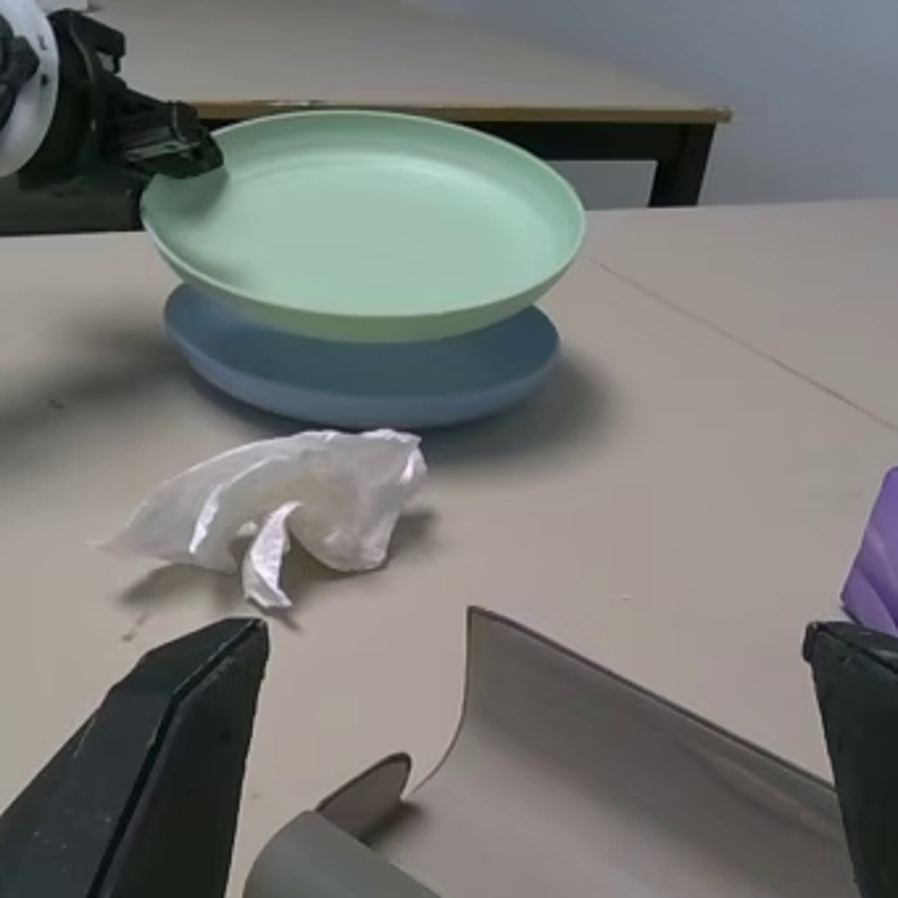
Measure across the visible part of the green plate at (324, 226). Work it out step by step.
Real span ≈ 19.1 cm
Edges: (148, 226), (583, 226)
Span in the image = 583 - 148 = 435 px
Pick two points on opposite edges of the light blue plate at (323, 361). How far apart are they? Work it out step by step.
Real span ≈ 15.9 cm
Edges: (185, 353), (545, 375)
Span in the image = √((545 - 185)² + (375 - 353)²) = 361 px
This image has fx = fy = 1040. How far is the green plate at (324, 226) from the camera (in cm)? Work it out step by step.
Distance from the camera = focal length × real span / span in the image = 1040 × 19.1 / 435 = 45.7 cm
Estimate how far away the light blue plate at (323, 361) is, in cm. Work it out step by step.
Distance from the camera = focal length × real span / span in the image = 1040 × 15.9 / 361 = 45.8 cm
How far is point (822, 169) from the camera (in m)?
1.666
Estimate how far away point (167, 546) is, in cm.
33.0
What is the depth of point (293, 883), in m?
0.223
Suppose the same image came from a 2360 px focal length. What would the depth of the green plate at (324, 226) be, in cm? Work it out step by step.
Distance from the camera = focal length × real span / span in the image = 2360 × 19.1 / 435 = 103.6 cm
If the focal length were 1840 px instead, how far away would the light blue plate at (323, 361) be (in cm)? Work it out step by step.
Distance from the camera = focal length × real span / span in the image = 1840 × 15.9 / 361 = 81.0 cm
